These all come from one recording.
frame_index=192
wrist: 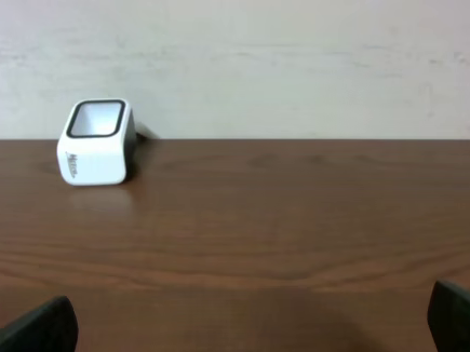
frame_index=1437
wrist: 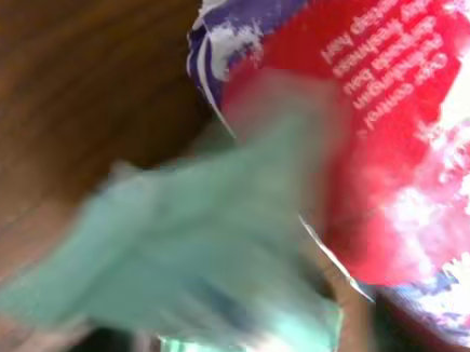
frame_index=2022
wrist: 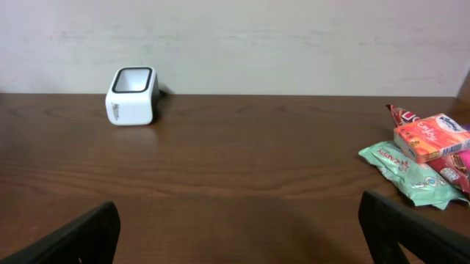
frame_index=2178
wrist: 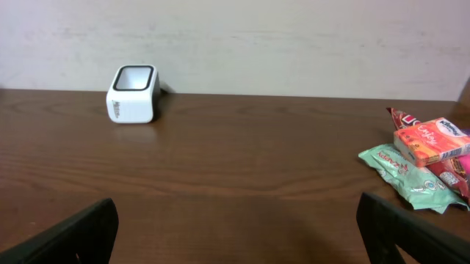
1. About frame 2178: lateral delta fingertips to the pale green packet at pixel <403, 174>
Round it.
That's 23 centimetres to the right.
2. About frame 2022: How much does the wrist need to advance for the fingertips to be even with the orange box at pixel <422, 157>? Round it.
The orange box at pixel <422, 157>: 20 centimetres.
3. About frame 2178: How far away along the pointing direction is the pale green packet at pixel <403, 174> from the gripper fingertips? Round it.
It's 20 centimetres.
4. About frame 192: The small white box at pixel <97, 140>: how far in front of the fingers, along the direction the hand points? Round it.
Approx. 37 centimetres.
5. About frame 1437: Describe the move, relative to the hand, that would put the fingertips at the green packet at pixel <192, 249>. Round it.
Roughly 1 centimetre to the left, 2 centimetres up and 1 centimetre forward.
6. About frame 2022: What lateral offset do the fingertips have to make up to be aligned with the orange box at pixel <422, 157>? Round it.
That's 25 centimetres to the right.
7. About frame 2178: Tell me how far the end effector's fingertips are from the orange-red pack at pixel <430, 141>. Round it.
Estimated at 35 centimetres.
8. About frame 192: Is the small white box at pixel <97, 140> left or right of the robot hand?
My answer: left.
